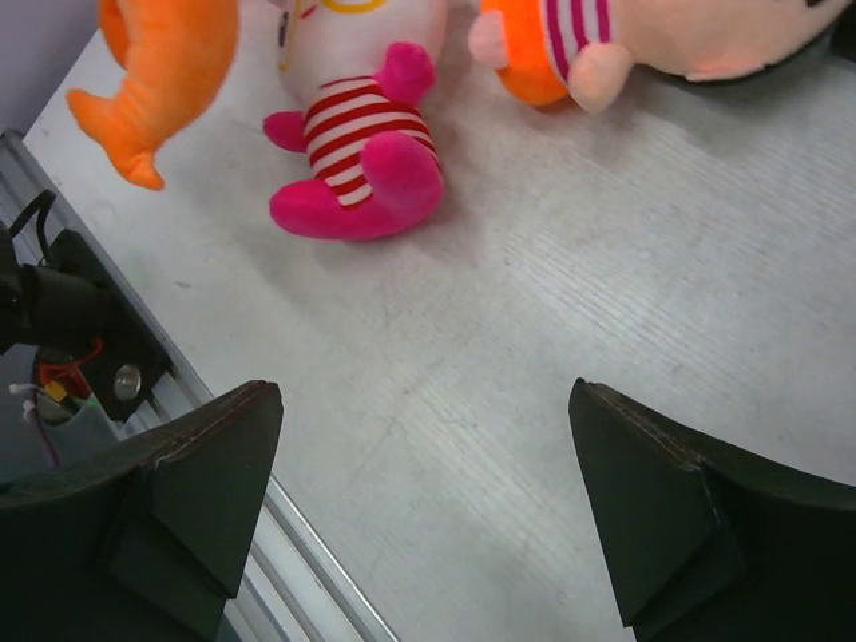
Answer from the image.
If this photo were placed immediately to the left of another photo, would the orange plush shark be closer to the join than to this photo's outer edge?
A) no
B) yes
A
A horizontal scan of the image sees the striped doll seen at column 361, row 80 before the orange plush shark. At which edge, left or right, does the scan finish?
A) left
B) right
A
